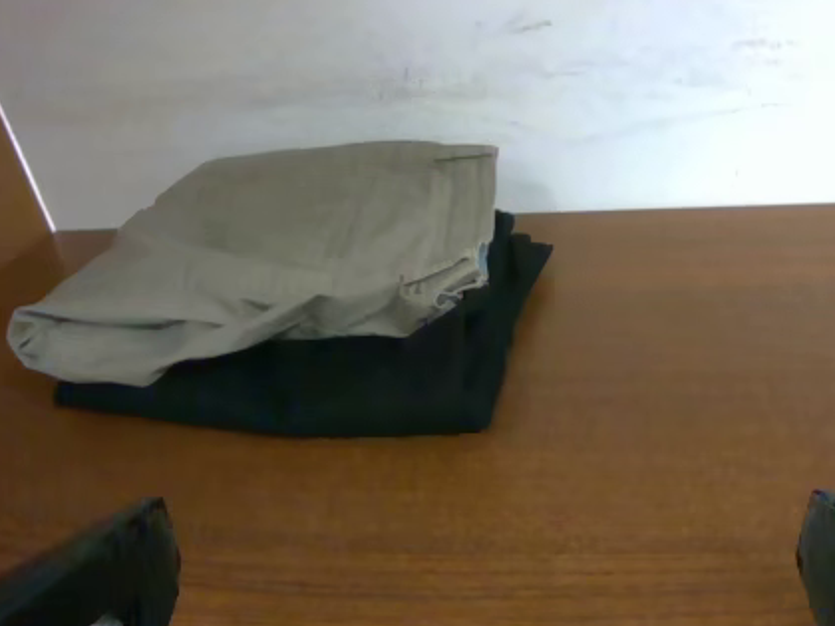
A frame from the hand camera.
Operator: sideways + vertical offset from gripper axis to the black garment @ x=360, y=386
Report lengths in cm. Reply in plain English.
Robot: Move 7.4 cm left and 13.0 cm down.
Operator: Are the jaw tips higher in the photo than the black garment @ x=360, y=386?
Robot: No.
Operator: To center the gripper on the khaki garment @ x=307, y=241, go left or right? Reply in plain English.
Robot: Left, judging by the image.
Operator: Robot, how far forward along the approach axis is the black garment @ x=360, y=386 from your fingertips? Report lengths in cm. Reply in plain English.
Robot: I'd say 23.2 cm.
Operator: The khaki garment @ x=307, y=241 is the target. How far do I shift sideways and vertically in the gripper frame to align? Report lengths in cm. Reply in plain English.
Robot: Move the gripper 12.9 cm left and 8.8 cm down.
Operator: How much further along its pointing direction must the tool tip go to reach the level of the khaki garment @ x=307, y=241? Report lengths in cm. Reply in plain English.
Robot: 34.8 cm more.
